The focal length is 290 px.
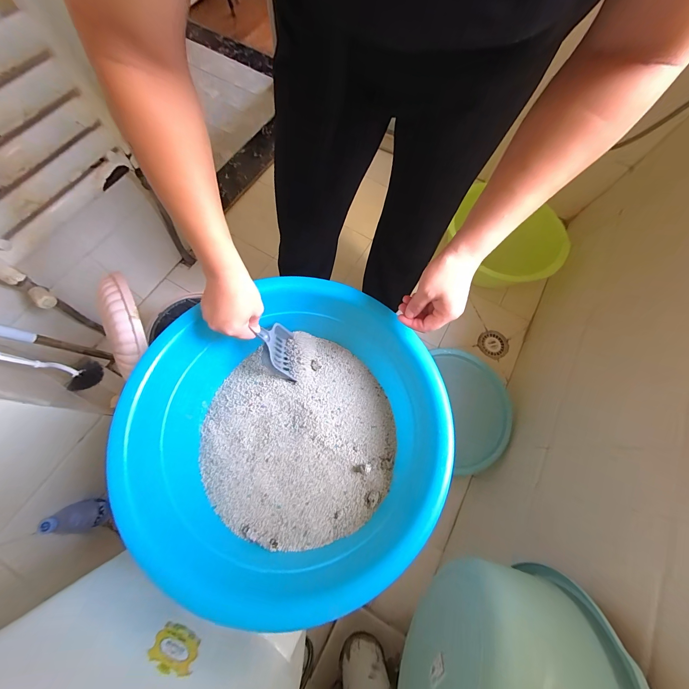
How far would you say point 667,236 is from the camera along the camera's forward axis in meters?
0.673

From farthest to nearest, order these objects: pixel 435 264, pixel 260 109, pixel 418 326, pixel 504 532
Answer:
pixel 260 109, pixel 504 532, pixel 418 326, pixel 435 264

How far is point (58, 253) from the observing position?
741 millimetres

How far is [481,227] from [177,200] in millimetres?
346

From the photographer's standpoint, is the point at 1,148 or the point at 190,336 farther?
the point at 1,148

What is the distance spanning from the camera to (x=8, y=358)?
1.924 feet

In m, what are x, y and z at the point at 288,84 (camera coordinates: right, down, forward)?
(-0.085, -0.395, 0.446)

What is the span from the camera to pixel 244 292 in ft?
1.316

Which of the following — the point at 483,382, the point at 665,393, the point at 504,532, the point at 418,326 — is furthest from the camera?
the point at 483,382

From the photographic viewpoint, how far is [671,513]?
44.5 cm

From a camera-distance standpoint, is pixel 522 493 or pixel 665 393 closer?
pixel 665 393

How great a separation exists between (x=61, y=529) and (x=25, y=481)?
192mm

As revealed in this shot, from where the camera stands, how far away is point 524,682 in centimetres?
33.4

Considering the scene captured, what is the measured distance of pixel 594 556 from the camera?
1.798 feet

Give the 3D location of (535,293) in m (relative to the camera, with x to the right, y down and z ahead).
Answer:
(0.804, -0.214, 1.241)

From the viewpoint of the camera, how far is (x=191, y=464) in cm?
48.6

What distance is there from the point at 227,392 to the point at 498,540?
2.524ft

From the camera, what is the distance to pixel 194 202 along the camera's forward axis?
337 mm

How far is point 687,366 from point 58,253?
137.9 centimetres

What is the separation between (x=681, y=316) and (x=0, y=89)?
1323mm

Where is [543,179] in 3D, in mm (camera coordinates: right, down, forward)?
(204, -169, 302)

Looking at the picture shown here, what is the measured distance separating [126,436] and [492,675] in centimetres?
53.6
